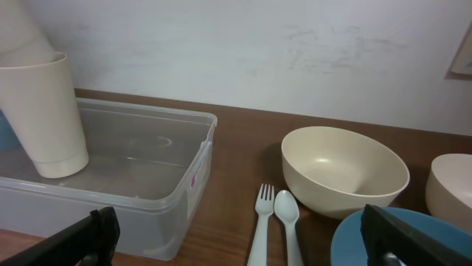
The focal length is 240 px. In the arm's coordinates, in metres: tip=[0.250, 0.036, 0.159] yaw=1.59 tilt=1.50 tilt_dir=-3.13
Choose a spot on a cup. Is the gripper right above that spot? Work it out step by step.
Cup: at (44, 111)
Going straight down, the gripper lands: below the picture
Error right in the picture ≈ -0.246 m
Error up in the picture ≈ 0.217 m
Picture right, in the arm's axes = (cos(yaw), sin(yaw)) = (cos(1.59), sin(1.59)) = (-0.019, 1.000)
Picture up, in the arm's axes = (-sin(yaw), cos(yaw)) = (-1.000, -0.019)
Move = error right · picture right + error up · picture up = -0.246 · (-0.019, 1.000) + 0.217 · (-1.000, -0.019) = (-0.212, -0.250) m
Target = tip + move = (0.250, 0.036) + (-0.212, -0.250) = (0.038, -0.214) m
Distance to move = √((-0.212)² + (-0.250)²) = 0.328 m
Lined up (within 0.02 m)? 0.328 ≥ 0.02, so no
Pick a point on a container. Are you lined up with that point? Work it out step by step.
Container: at (147, 174)
Going straight down, the gripper lands: below the picture
Error right in the picture ≈ -0.130 m
Error up in the picture ≈ 0.237 m
Picture right, in the arm's axes = (cos(yaw), sin(yaw)) = (cos(1.59), sin(1.59)) = (-0.019, 1.000)
Picture up, in the arm's axes = (-sin(yaw), cos(yaw)) = (-1.000, -0.019)
Move = error right · picture right + error up · picture up = -0.130 · (-0.019, 1.000) + 0.237 · (-1.000, -0.019) = (-0.235, -0.135) m
Target = tip + move = (0.250, 0.036) + (-0.235, -0.135) = (0.015, -0.099) m
Distance to move = √((-0.235)² + (-0.135)²) = 0.271 m
Lined up (within 0.02 m)? 0.271 ≥ 0.02, so no
